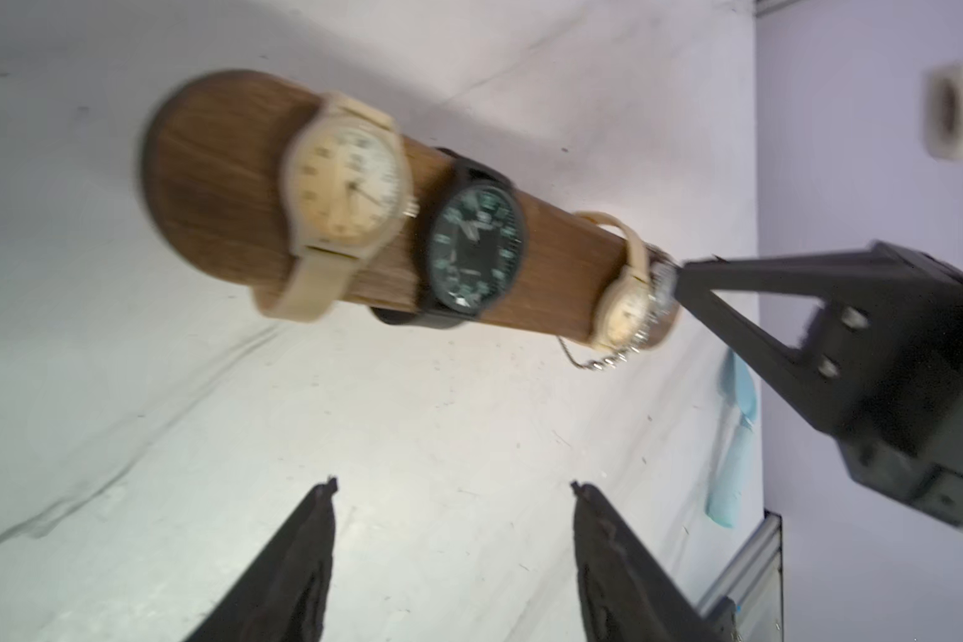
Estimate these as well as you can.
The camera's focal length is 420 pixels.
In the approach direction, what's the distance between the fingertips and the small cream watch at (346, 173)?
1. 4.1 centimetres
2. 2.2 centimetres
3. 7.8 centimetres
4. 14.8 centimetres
1.
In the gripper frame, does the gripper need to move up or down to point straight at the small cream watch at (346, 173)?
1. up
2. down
1.
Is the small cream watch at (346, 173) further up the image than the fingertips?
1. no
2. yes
2.
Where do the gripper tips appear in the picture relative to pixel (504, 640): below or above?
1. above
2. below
1.
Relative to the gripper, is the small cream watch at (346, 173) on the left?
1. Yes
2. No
1.
